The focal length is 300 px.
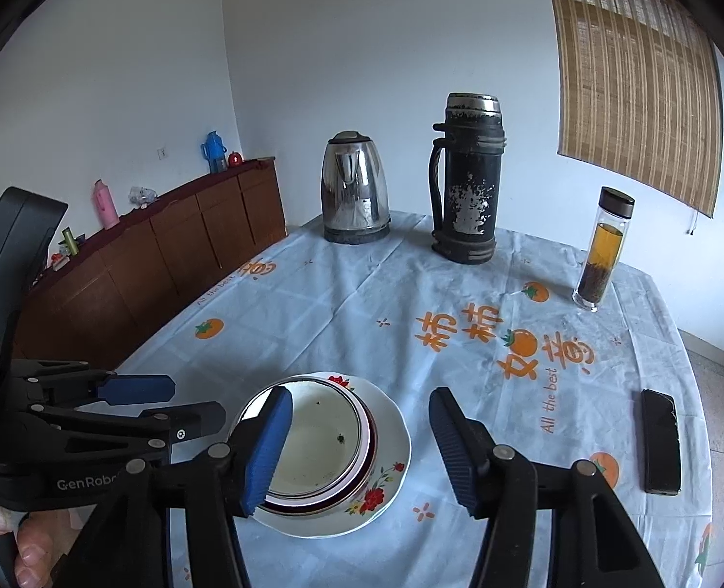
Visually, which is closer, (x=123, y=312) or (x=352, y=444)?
(x=352, y=444)

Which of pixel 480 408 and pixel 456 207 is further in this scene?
pixel 456 207

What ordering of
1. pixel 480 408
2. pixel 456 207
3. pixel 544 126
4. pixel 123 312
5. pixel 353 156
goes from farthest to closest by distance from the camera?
1. pixel 123 312
2. pixel 544 126
3. pixel 353 156
4. pixel 456 207
5. pixel 480 408

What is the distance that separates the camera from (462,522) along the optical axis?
0.678 feet

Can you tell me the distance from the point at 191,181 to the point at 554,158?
2.701m

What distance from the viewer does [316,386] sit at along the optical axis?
0.848ft

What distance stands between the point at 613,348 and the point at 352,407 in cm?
43.5

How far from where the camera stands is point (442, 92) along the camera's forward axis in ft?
4.777

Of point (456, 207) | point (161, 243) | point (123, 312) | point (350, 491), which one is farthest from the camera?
point (161, 243)

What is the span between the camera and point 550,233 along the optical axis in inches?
61.79

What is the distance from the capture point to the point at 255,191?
7.505ft

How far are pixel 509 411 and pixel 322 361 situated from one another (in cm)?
24.9

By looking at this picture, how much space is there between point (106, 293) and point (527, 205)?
8.732ft

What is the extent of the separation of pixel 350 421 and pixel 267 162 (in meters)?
2.517

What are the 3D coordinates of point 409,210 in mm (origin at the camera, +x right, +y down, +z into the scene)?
(330, -584, 2016)

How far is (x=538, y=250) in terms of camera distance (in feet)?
2.000

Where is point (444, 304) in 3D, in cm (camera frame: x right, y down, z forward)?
(13.4, 1.6, 47.2)

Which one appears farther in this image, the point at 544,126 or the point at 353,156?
the point at 544,126

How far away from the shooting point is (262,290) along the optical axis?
1.801 feet

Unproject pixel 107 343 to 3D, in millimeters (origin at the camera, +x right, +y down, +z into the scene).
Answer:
(-1660, 285, 1402)

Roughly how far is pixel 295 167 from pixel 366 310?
2213 mm

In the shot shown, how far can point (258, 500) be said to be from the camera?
0.074 metres

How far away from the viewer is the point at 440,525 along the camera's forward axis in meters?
0.208
